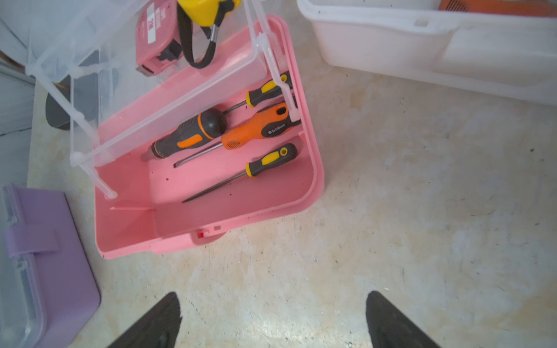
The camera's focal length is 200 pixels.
Operator: What lateral offset separates the screwdrivers near (256, 129) from the gripper's fingertips? No need to be exact. Tell me briefly.
Robot: From here, 0.02 m left.
Operator: How far must the end effector move forward until its tips are level with the screwdrivers near (256, 129)? No need to be exact. Tell me briefly.
Robot: 0.14 m in the pointing direction.
Operator: How much higher or lower than the tool line is the screwdrivers near (256, 129), as seen by the wrist camera? No need to be exact. Tell me briefly.
Robot: Approximately 0.04 m up.
